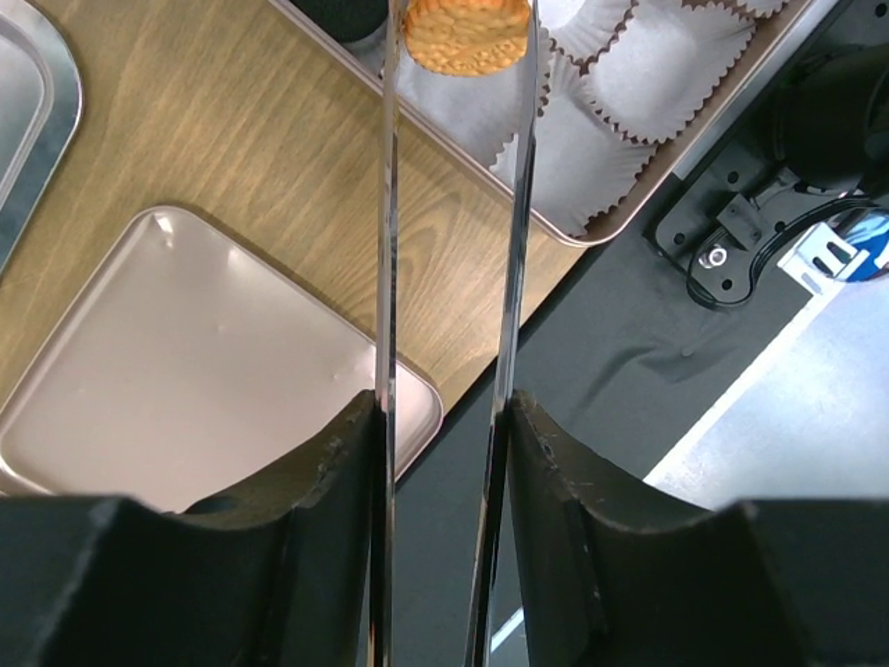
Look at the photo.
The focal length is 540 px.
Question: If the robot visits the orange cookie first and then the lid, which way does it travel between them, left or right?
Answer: Left.

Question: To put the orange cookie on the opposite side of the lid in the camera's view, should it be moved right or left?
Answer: Left.

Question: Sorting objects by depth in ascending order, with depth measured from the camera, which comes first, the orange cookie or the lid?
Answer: The orange cookie.

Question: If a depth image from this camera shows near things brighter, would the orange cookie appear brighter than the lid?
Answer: Yes.

